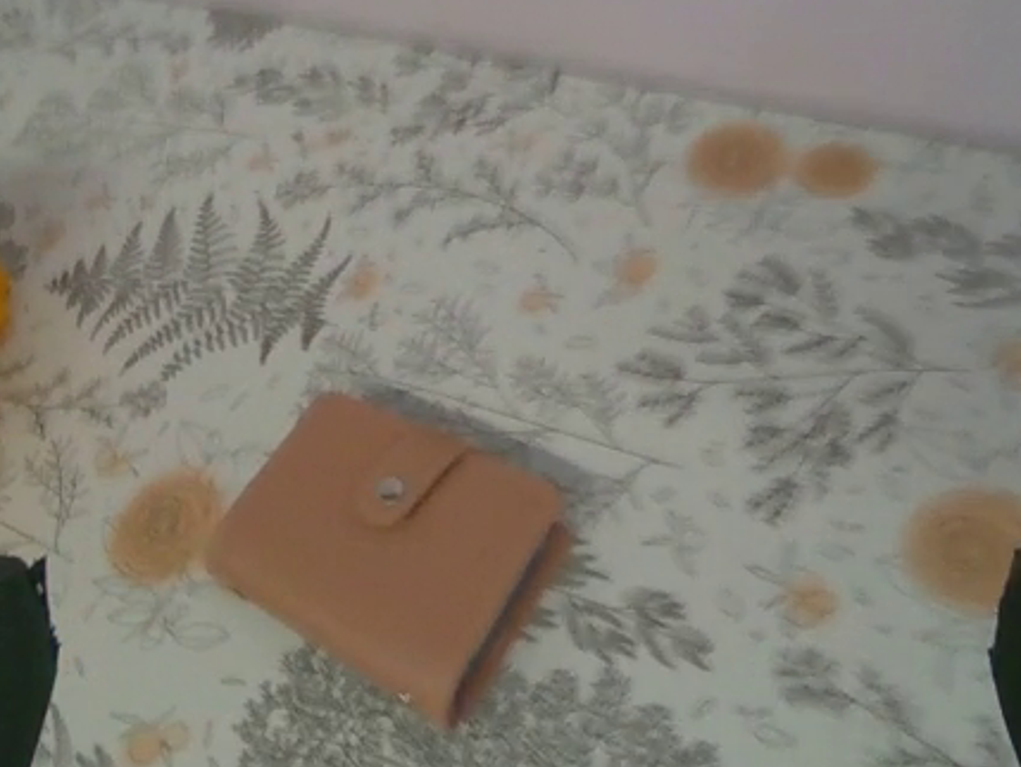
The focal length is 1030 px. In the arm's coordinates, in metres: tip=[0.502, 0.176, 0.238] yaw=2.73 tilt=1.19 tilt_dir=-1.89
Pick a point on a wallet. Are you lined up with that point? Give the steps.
Wallet: pixel (391, 537)
Going straight down, the gripper lands: below the image
Gap right in the image ≈ -0.095 m
Gap up in the image ≈ 0.111 m
Image right, in the arm's axes = (cos(yaw), sin(yaw)) = (cos(2.73), sin(2.73)) = (-0.916, 0.400)
Image up, in the arm's axes = (-sin(yaw), cos(yaw)) = (-0.400, -0.916)
Move = gap right * image right + gap up * image up = -0.095 * (-0.916, 0.400) + 0.111 * (-0.400, -0.916) = (0.043, -0.140) m
Target = tip + move = (0.502, 0.176) + (0.043, -0.140) = (0.545, 0.036) m
Length of the move = sqrt(0.043^2 + (-0.140)^2) = 0.146 m
Lined up (within 0.02 m)? 0.146 >= 0.02, so no
